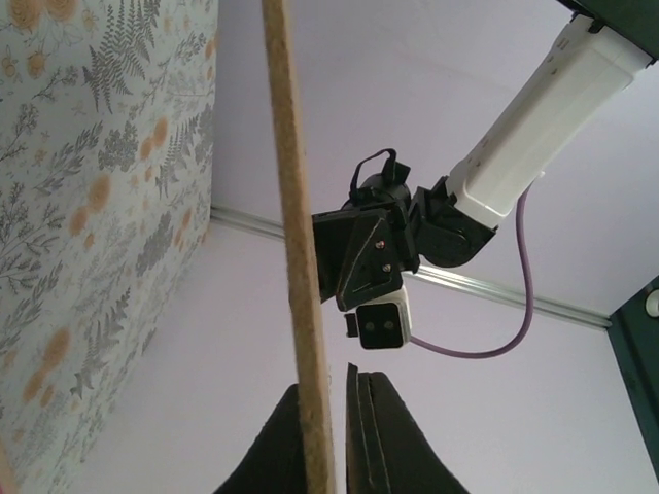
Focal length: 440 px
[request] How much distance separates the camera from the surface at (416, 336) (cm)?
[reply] 92.6
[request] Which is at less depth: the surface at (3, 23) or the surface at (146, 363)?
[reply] surface at (3, 23)
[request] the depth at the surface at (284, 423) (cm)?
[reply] 7.1
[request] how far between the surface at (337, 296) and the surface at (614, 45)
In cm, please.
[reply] 27.6
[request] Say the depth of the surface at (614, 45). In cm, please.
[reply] 32.9
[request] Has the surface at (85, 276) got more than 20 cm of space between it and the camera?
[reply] yep
